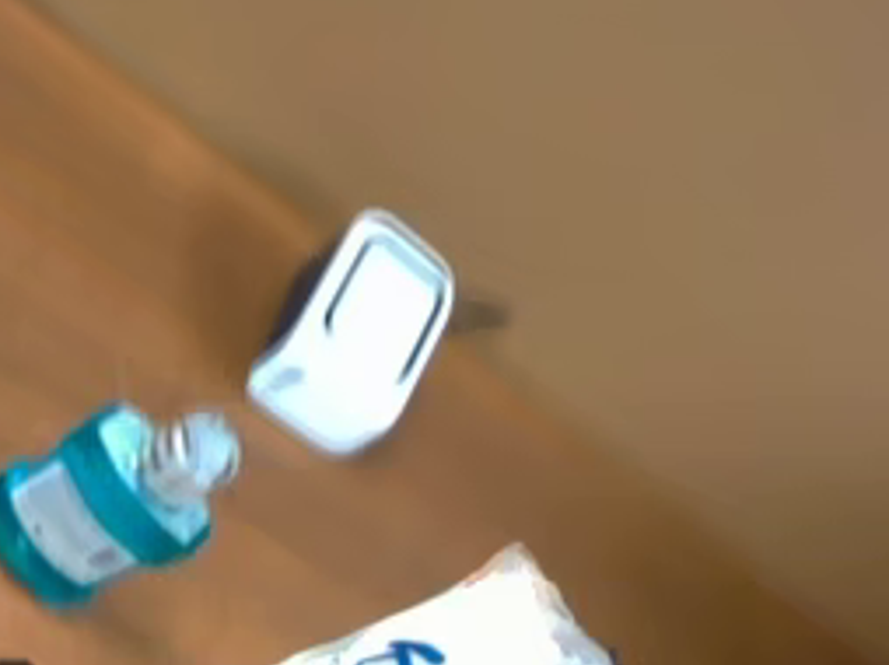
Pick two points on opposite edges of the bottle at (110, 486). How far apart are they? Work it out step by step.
Actual span ≈ 7.1 cm
Opposite edges: (77, 433), (161, 566)
Span in the image = √((161 − 77)² + (566 − 433)²) = 157 px
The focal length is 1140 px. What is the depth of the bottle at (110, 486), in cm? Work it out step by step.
Distance from the camera = focal length × actual span ÷ span in the image = 1140 × 7.1 ÷ 157 = 51.6 cm
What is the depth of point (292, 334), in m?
0.69
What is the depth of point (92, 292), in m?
0.67
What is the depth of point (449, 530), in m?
0.78
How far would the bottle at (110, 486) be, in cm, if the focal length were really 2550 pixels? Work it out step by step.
Distance from the camera = focal length × actual span ÷ span in the image = 2550 × 7.1 ÷ 157 = 115.3 cm
